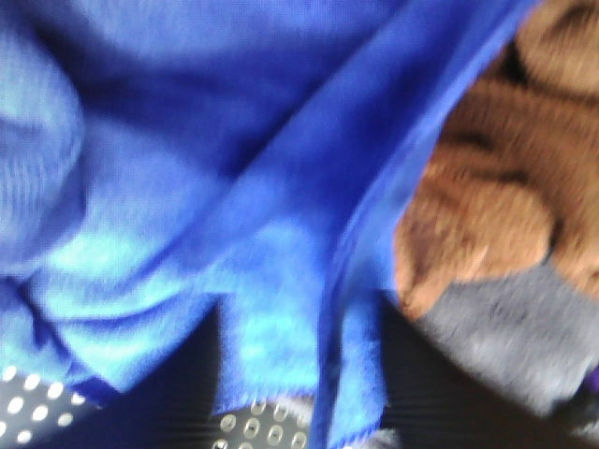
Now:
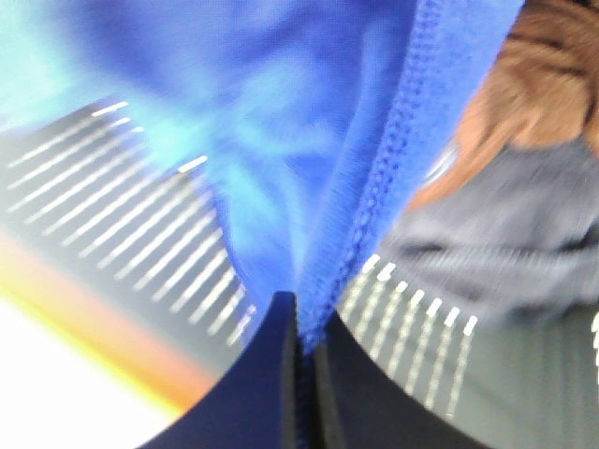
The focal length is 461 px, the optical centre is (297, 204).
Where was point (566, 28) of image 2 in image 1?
[497, 124]
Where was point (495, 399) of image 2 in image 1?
out of view
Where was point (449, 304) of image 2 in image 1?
out of view
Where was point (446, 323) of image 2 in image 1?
out of view
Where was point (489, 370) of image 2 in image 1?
out of view
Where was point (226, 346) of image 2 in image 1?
out of view
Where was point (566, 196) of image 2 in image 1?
[543, 346]
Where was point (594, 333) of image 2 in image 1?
out of view
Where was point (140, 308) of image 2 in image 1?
out of view
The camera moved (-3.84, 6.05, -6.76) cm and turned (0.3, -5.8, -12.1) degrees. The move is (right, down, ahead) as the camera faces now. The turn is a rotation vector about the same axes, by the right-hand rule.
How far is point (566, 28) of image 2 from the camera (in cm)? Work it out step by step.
In image 1: (497, 124)
Lens distortion: small
With the camera's turn undone = (497, 124) rotated by (-0.3, 5.8, 12.1) degrees = (568, 173)
Disparity in y = 173 − 28 = 145 px
Pixels from centre = 173 − 204 = -31 px
Depth = (focal length × move down − pixels from centre × move ahead) ÷ disparity = (461 × 6.05 − (-31) × (-6.76)) ÷ 145 = (2789.05 − 209.56) ÷ 145 = 2579.49 ÷ 145 = 17.8 cm
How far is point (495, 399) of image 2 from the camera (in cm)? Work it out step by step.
In image 1: out of view, so can't triangulate
Depth by eye ≈ 22.3 cm
